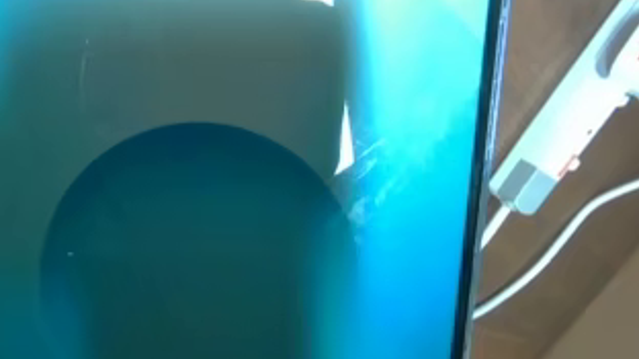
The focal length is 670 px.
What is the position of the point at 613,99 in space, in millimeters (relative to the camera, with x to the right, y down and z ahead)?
(195, -52, 500)

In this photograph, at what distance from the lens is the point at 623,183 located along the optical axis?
68.7 cm

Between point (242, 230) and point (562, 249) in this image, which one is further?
point (562, 249)

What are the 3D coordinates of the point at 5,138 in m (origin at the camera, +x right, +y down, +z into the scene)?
(-0.037, -0.005, 0.074)

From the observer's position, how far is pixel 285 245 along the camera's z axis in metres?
0.081

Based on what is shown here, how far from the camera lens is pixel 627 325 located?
84.1 centimetres

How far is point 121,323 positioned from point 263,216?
22 mm

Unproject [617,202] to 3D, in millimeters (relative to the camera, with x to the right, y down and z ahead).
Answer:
(284, 24, 709)

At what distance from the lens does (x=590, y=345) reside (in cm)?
85.8

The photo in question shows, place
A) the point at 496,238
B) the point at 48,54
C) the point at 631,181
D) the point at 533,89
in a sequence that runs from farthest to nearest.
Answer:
the point at 631,181 > the point at 496,238 > the point at 533,89 > the point at 48,54

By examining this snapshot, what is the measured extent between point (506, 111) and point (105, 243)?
0.422m

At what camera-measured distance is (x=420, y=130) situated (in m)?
0.082

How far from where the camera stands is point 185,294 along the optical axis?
80 millimetres

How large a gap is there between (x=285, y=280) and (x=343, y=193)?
1.3 centimetres

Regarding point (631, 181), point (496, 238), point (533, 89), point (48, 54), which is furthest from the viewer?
point (631, 181)

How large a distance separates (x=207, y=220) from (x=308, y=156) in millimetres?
14

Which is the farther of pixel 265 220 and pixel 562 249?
pixel 562 249

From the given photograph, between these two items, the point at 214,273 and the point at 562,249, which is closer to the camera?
the point at 214,273

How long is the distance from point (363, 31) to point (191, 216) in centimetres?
2.9

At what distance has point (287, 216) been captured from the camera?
8.1 centimetres

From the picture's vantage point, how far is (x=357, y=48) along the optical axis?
0.080 m

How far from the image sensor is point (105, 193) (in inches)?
3.04
